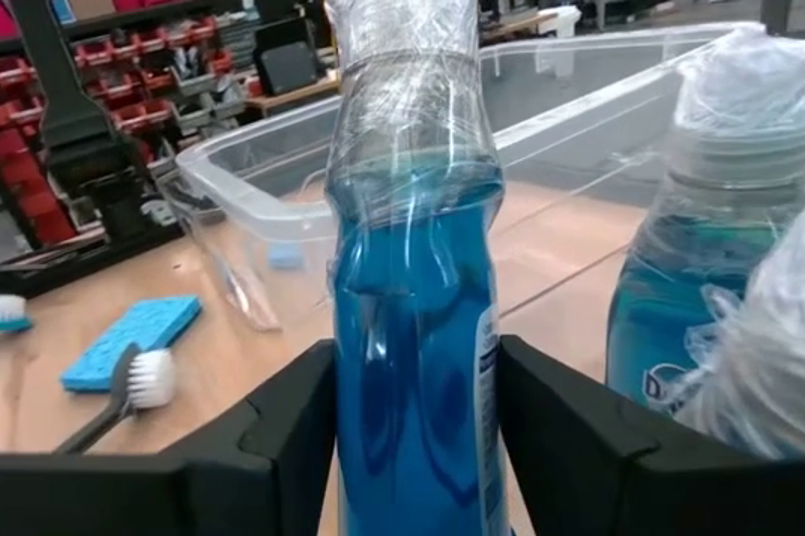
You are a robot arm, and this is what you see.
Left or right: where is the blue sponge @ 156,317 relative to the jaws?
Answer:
Left!
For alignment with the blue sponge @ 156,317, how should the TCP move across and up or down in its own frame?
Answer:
Left: 18.3 cm; down: 12.0 cm
